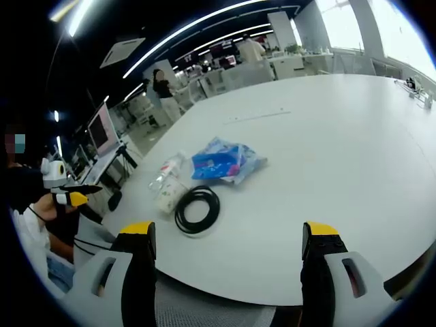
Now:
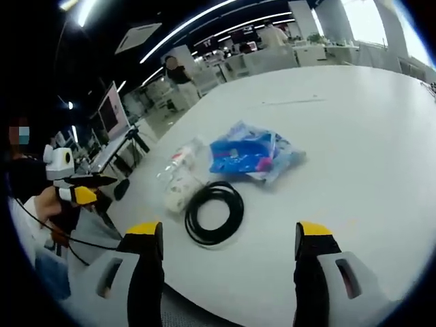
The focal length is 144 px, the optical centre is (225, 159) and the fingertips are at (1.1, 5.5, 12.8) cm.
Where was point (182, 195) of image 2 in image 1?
[171, 198]
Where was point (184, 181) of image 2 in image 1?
[172, 187]
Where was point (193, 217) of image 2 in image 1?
[181, 214]
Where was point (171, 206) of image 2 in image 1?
[162, 207]
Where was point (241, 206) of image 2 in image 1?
[217, 203]
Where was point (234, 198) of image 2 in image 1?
[212, 198]
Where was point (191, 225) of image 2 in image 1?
[179, 220]
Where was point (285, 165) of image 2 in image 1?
[249, 169]
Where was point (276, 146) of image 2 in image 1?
[244, 155]
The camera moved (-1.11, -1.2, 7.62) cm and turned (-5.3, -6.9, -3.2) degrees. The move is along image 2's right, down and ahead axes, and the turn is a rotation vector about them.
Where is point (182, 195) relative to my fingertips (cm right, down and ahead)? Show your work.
Match in image 1: (171, 198)
Lens distortion: too large to triangulate
Depth by eye: about 24.9 cm
Right of the camera: about -7.9 cm
Down from the camera: about 6.7 cm
From the fingertips = (right, down, depth) - fingertips = (-7.9, 6.7, 24.9) - (1.1, 5.5, 12.8) = (-9.0, 1.2, 12.1) cm
Between the fingers? no
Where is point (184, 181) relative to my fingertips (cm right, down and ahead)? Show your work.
Match in image 1: (172, 187)
Lens distortion: too large to triangulate
Depth by eye: about 25.2 cm
Right of the camera: about -7.5 cm
Down from the camera: about 4.0 cm
From the fingertips = (right, down, depth) - fingertips = (-7.5, 4.0, 25.2) - (1.1, 5.5, 12.8) = (-8.6, -1.5, 12.4) cm
Between the fingers? no
